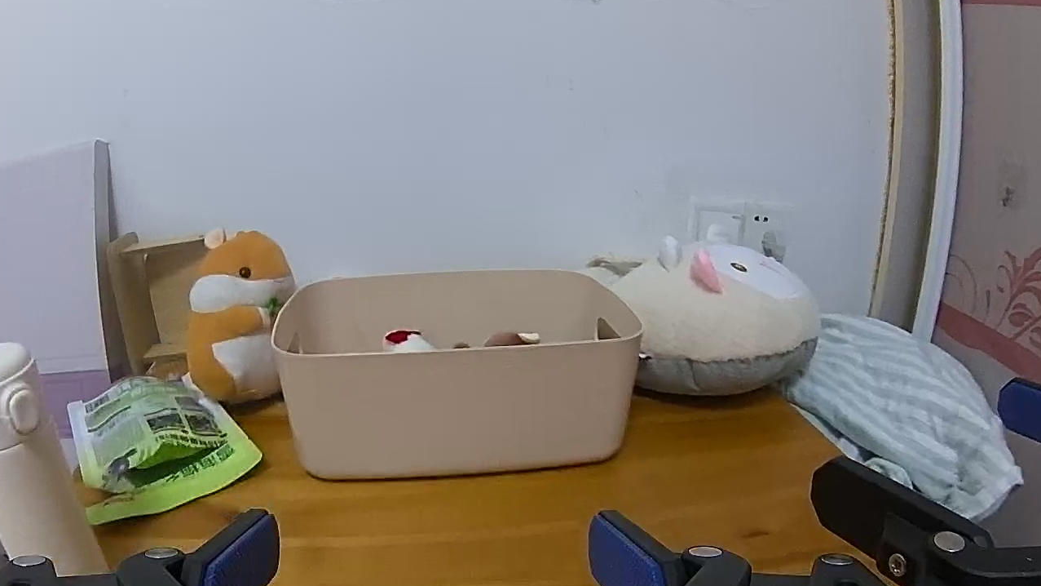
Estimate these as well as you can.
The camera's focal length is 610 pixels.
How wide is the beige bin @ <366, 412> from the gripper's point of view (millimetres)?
Approx. 275 mm

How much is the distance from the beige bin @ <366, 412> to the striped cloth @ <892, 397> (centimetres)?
Approx. 58.4 cm

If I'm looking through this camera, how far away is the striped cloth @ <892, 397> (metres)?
Approx. 0.553 m

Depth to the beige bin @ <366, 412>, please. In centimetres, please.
Approx. 45.5 cm

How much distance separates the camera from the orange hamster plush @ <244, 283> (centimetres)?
Approx. 56.0 cm

